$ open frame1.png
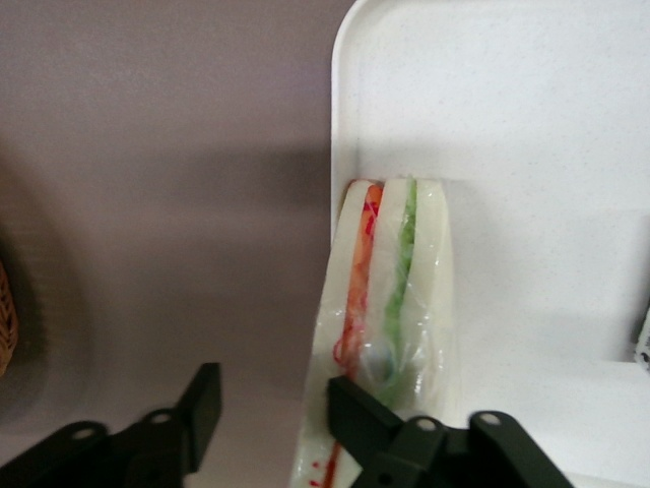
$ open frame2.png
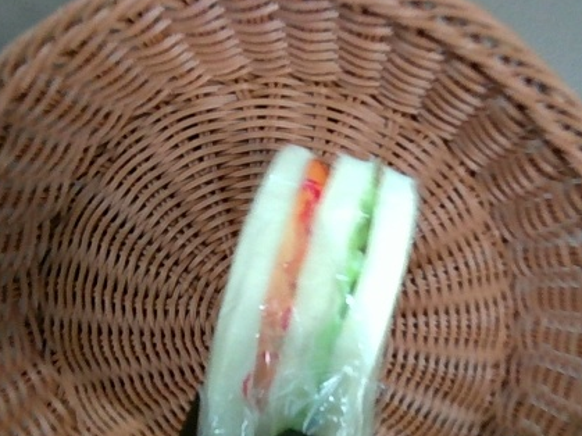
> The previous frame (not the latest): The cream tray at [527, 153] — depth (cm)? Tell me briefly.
17.7 centimetres or so.
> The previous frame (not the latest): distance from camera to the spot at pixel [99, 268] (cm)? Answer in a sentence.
I'd estimate 26.6 centimetres.
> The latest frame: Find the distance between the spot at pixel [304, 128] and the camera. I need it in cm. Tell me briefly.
23.2 centimetres from the camera.
